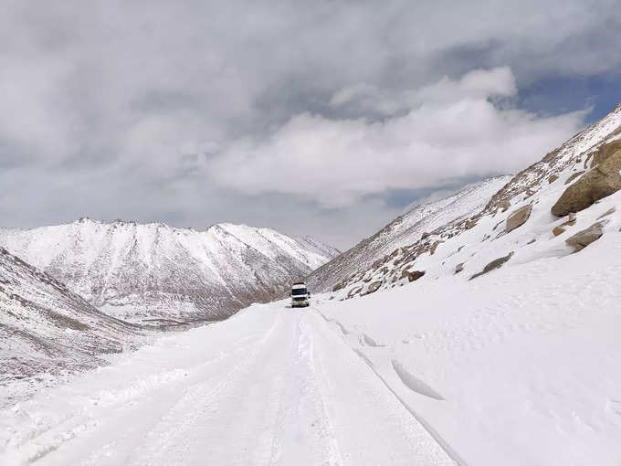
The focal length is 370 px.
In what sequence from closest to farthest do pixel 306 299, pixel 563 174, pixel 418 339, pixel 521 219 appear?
pixel 418 339 < pixel 521 219 < pixel 563 174 < pixel 306 299

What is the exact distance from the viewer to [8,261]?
28.0 meters

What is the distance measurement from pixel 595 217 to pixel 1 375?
23.1 meters

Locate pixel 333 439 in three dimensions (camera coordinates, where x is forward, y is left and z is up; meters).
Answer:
(6.15, -0.39, -3.45)

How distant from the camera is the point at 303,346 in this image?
50.3ft

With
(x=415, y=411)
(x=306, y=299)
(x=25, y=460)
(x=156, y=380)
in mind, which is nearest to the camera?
(x=25, y=460)

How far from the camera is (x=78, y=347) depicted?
15625 millimetres

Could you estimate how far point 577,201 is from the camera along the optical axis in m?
20.5

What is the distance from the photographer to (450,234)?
4497 centimetres

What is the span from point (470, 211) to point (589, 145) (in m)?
25.9

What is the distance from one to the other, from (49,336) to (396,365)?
593 inches

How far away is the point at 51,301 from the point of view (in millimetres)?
25297

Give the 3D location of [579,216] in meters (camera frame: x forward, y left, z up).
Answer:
(18.58, -13.60, 0.85)

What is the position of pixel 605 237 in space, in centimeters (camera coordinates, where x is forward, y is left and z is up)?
(1455, -1166, -16)

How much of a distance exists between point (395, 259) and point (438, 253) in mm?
16221

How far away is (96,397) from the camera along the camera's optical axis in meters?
7.79

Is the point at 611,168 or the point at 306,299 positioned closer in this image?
the point at 611,168

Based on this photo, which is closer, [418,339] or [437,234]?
[418,339]

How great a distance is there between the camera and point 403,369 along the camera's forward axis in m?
10.9

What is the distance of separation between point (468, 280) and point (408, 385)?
13037mm

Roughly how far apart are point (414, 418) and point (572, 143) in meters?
72.8

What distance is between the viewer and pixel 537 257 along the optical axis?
17.4 meters

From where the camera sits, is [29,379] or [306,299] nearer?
[29,379]
